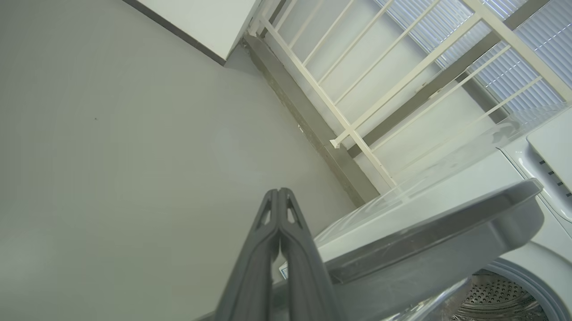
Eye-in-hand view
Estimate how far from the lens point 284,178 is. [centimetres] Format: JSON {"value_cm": 97.6}
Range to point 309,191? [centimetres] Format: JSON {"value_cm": 100.0}
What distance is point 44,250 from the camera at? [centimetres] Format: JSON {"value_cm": 40.9}
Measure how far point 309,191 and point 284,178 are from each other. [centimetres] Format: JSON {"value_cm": 13.3}
